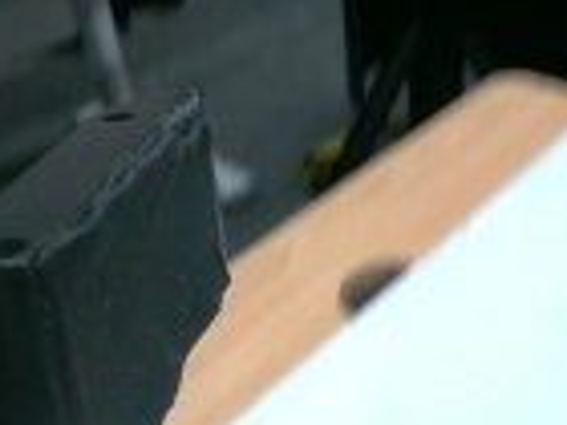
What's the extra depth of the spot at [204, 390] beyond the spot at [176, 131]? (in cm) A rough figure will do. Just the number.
32
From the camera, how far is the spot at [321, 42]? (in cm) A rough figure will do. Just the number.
231
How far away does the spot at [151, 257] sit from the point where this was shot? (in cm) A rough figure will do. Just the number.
9
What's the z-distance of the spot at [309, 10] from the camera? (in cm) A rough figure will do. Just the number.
250
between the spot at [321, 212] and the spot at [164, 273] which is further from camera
spot at [321, 212]
